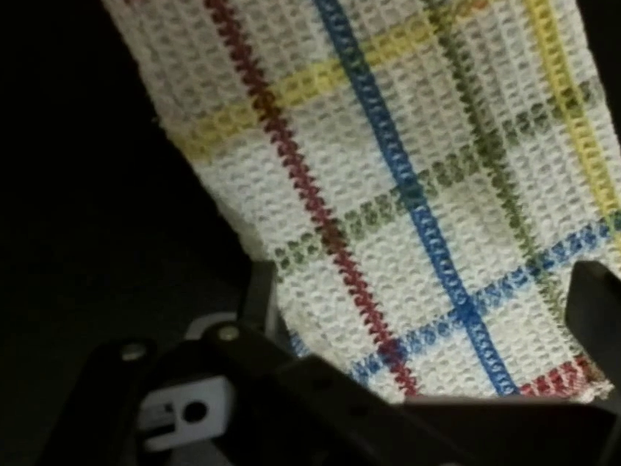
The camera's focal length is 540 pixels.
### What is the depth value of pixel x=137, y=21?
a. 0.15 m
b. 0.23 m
a. 0.15 m

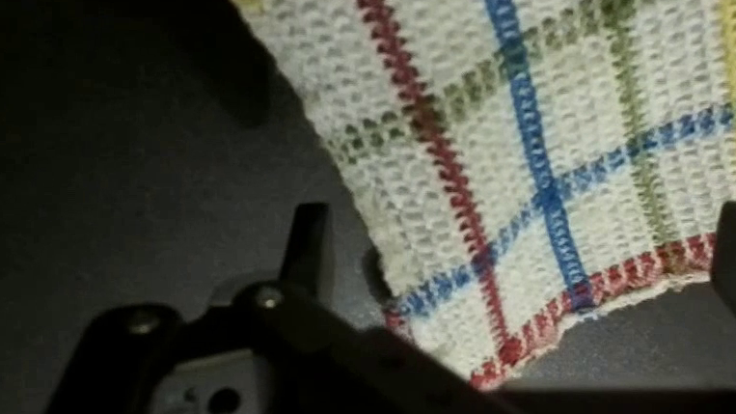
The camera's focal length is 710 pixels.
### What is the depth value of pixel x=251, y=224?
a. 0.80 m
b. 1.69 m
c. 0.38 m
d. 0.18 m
d. 0.18 m

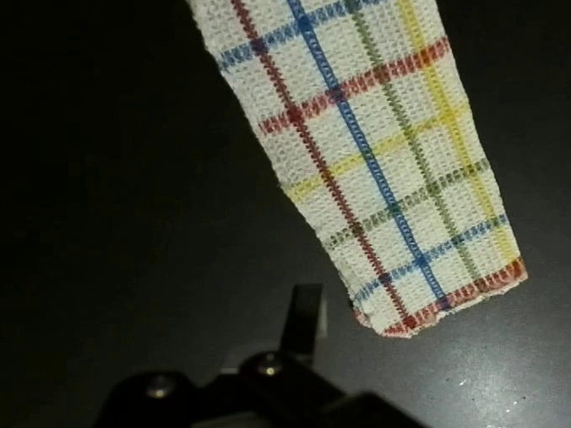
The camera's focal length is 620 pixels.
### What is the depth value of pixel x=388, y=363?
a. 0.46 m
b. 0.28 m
a. 0.46 m

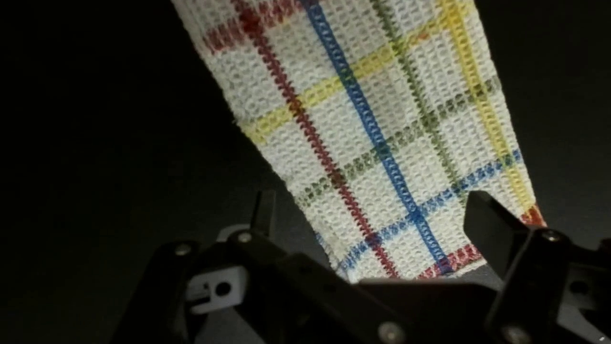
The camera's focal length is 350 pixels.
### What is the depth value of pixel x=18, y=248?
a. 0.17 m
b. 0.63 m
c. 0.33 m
a. 0.17 m

